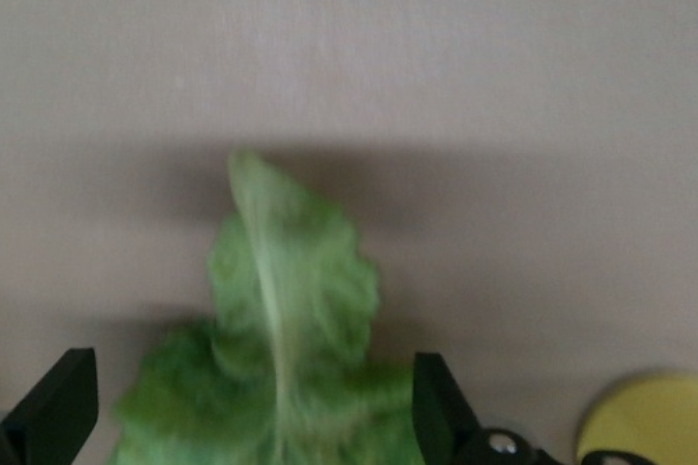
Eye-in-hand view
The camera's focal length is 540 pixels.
(1) If you swept your gaze across the photo from one side edge to the other, which edge, left or right, should you start from to reach the yellow bottle seen at (662, 425) as late as possible?
Solution: left
(2) Scanning the photo from the right edge inward, does the yellow bottle seen at (662, 425) show up later than the lettuce leaf seen at (286, 347)?
Solution: no
(3) Sliding a ruler held flat across the picture from its bottom edge upward, which of the yellow bottle seen at (662, 425) or the lettuce leaf seen at (286, 347) does the ruler reach first?
Solution: the yellow bottle
